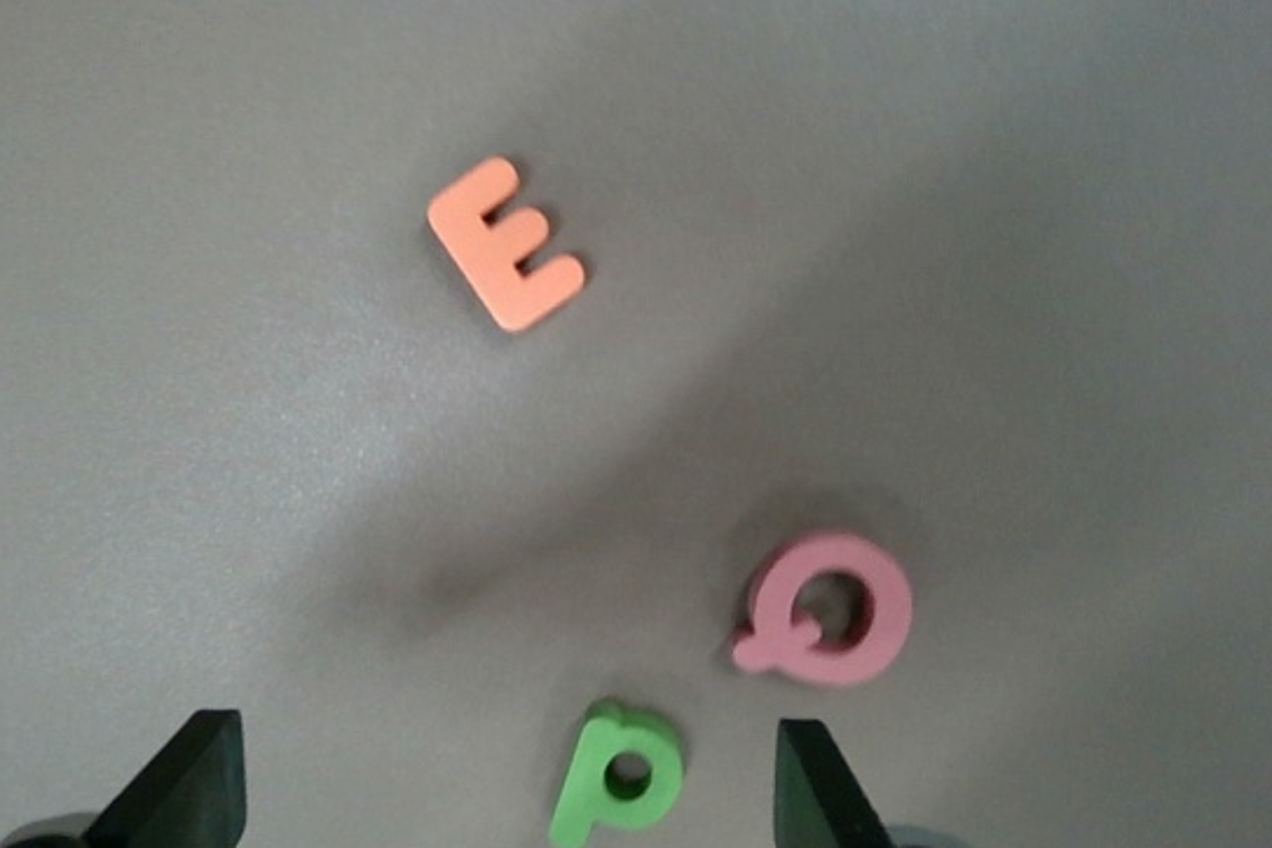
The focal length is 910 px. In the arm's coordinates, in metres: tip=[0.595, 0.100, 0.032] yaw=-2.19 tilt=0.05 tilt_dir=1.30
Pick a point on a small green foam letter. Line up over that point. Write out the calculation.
Small green foam letter: pixel (598, 795)
Spot straight below the gripper: (528, 684)
Gap right in the picture: about 0.016 m
Gap up in the picture: about -0.022 m
Picture right, in the arm's axes = (cos(yaw), sin(yaw)) = (cos(-2.19), sin(-2.19)) = (-0.580, -0.814)
Picture up, in the arm's axes = (-sin(yaw), cos(yaw)) = (0.814, -0.580)
Move = gap right * picture right + gap up * picture up = 0.016 * (-0.580, -0.814) + (-0.022) * (0.814, -0.580) = (-0.027, 0.000) m
Goal = tip + move = (0.595, 0.100) + (-0.027, 0.000) = (0.568, 0.100) m
Distance to move = sqrt((-0.027)^2 + 0.000^2) = 0.027 m
Already lined up (within 0.02 m)? 0.027 >= 0.02, so no
